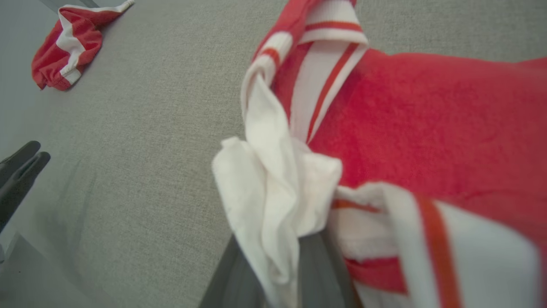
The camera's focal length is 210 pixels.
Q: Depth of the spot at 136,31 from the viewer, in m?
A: 0.319m.
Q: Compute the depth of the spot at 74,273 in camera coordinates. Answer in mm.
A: 193mm.
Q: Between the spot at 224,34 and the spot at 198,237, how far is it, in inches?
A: 8.1in.
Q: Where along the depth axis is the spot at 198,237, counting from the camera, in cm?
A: 15.4cm.
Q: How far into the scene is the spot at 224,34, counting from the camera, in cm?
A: 22.9cm.
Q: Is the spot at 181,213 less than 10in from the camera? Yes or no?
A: Yes.
